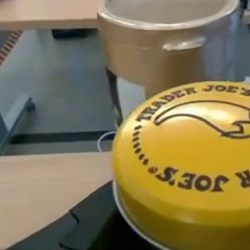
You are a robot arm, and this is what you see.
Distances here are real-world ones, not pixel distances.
distance from pixel x=54, y=1 to pixel x=168, y=80 is roughly 92.2 centimeters
In the real scene, the tan-lidded jar at x=168, y=34 and the yellow-lidded jar at x=219, y=163 are separated by 6.7 centimeters, point to point.
Straight-line distance, pixel x=166, y=176 to pixel x=55, y=98: 197.9 centimeters.
From the camera's viewpoint, the farther of pixel x=54, y=1 and the yellow-lidded jar at x=219, y=163 is pixel x=54, y=1.
From where the picture was taken, the tan-lidded jar at x=168, y=34 is about 12.4 centimeters away.
